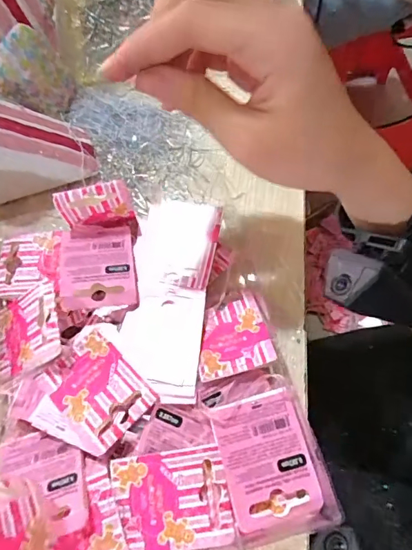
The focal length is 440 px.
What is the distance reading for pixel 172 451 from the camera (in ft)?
0.76

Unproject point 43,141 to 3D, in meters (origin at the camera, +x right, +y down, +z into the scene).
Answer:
(-0.117, -0.096, 0.307)

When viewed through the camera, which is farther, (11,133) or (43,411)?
(11,133)

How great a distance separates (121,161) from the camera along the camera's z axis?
33.9cm

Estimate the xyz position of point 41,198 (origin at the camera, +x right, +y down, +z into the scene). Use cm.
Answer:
(-12.8, -6.0, 33.4)

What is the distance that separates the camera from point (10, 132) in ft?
0.95

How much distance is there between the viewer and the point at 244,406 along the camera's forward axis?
23.8cm

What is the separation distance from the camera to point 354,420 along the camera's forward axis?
0.36m

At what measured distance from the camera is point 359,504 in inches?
13.04

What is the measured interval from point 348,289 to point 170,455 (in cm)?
12.6

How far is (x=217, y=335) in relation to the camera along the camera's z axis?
0.859 ft

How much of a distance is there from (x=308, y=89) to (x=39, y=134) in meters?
0.21

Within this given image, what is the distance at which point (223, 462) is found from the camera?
22.6 cm

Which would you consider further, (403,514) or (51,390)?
(403,514)

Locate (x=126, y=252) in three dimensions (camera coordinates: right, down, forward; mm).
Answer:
(-51, -15, 278)

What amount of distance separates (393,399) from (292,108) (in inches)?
10.66

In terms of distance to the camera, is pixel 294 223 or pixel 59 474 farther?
pixel 294 223

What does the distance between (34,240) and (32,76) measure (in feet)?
0.45

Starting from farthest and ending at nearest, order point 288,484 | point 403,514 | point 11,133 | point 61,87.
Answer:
point 61,87 → point 403,514 → point 11,133 → point 288,484

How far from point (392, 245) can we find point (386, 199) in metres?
0.03

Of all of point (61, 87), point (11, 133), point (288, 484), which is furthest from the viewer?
point (61, 87)

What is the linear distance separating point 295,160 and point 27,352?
180 mm

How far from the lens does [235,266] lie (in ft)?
0.97
